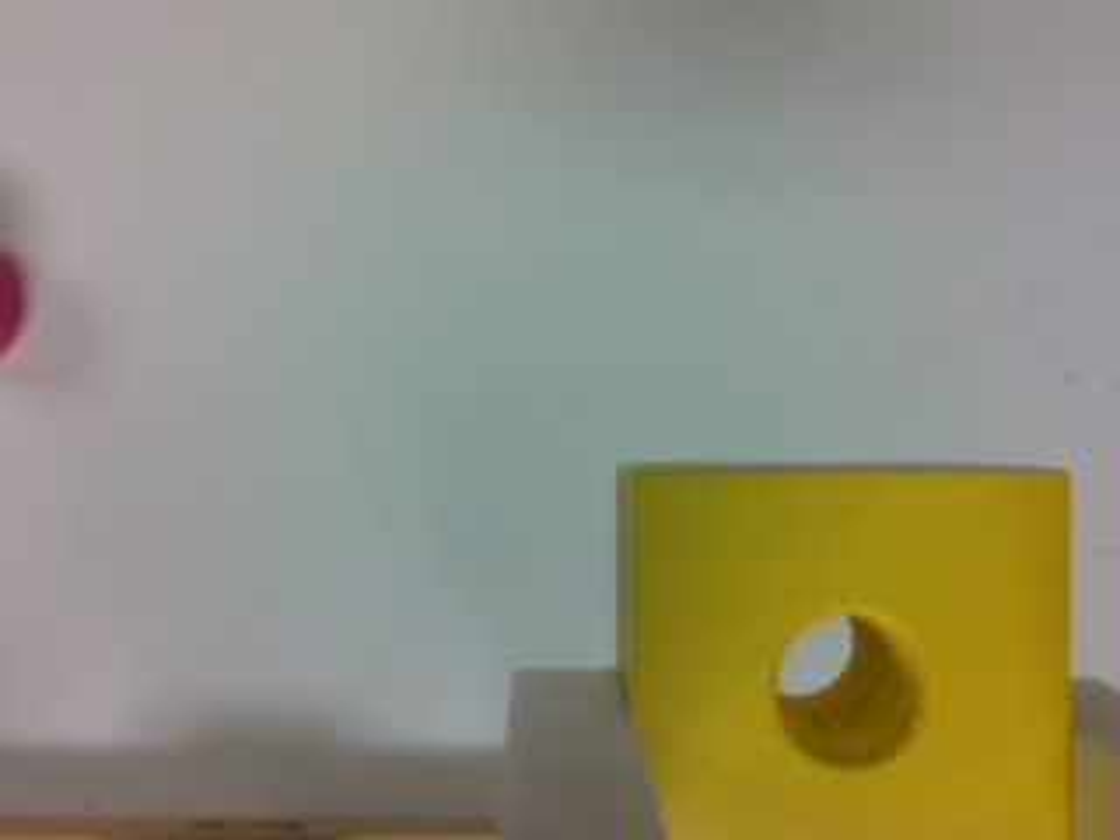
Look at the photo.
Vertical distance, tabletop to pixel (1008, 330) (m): 0.000
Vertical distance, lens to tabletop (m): 0.303
